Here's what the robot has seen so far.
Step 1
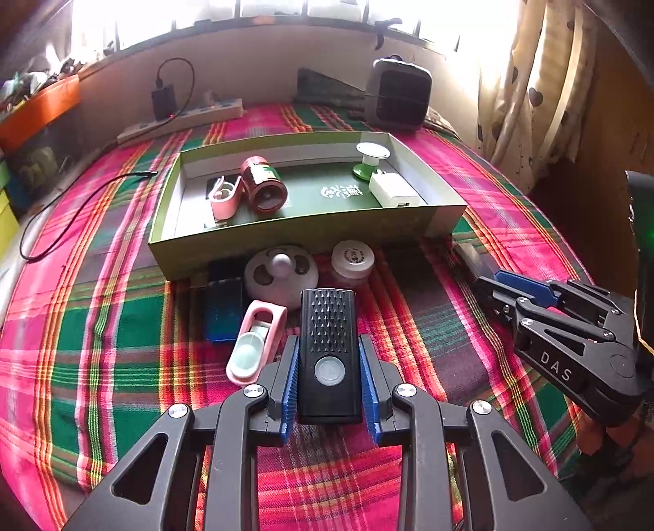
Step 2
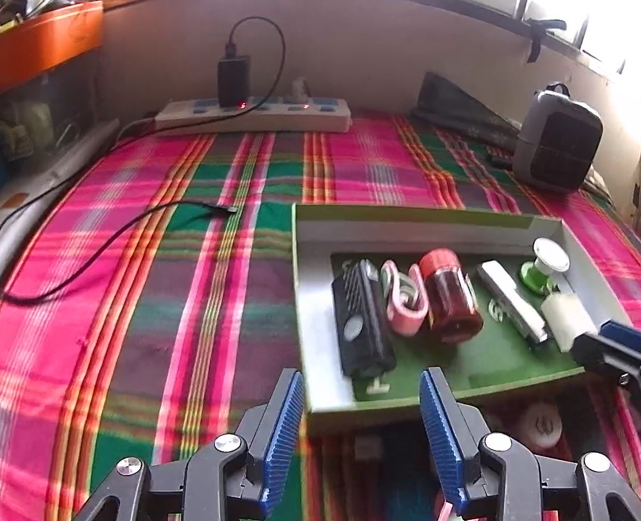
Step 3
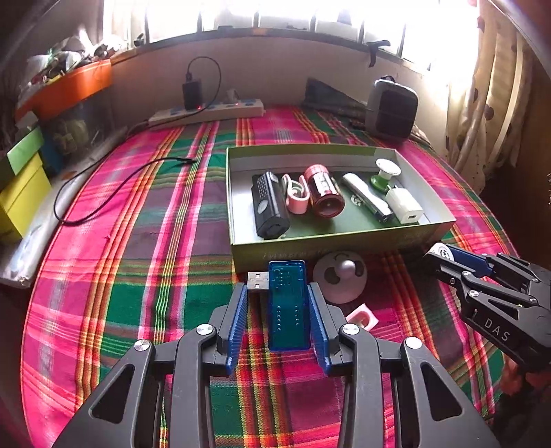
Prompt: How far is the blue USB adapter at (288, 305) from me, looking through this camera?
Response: Around 0.109m.

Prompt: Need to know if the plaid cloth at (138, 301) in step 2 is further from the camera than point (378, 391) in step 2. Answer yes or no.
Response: Yes

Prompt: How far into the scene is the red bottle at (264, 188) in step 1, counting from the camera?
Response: The camera is 0.182m from the red bottle at (264, 188) in step 1.

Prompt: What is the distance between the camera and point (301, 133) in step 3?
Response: The depth is 0.342m.

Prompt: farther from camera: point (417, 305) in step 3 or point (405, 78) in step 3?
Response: That's point (405, 78) in step 3.

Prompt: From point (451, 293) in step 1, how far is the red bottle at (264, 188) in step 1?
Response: About 0.163m.

